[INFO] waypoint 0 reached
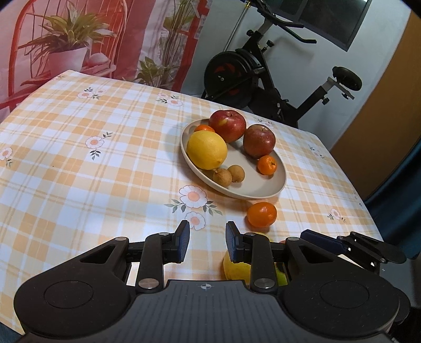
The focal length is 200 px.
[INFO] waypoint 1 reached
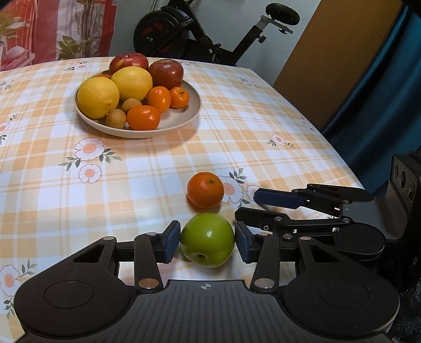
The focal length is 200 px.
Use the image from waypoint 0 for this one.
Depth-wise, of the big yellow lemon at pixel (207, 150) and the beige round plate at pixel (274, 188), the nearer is the big yellow lemon.
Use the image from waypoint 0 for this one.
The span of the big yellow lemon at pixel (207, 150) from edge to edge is 0.062 m.
